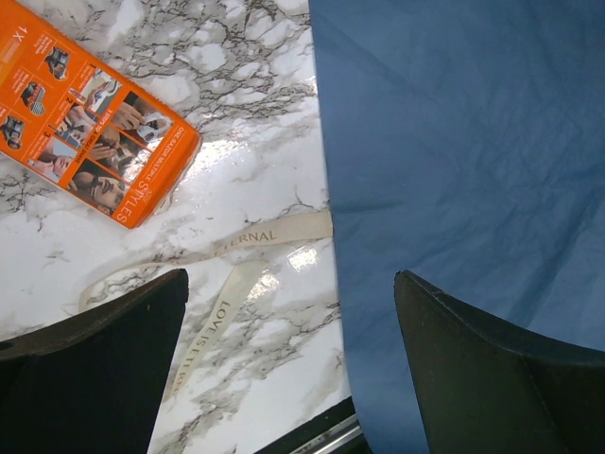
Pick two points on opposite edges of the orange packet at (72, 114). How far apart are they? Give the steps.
True size: about 10.0 cm
Edge pixels: (34, 170), (107, 65)
Size in the image = sqrt((107 - 34)^2 + (170 - 65)^2) = 128 px
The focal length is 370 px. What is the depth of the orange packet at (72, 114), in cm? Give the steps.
Distance = focal length * true size / size in the image = 370 * 10.0 / 128 = 28.9 cm
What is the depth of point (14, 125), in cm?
27.9
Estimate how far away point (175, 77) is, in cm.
31.4
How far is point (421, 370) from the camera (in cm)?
11.7
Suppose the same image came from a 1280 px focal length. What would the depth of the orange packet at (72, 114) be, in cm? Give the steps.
Distance = focal length * true size / size in the image = 1280 * 10.0 / 128 = 100.0 cm
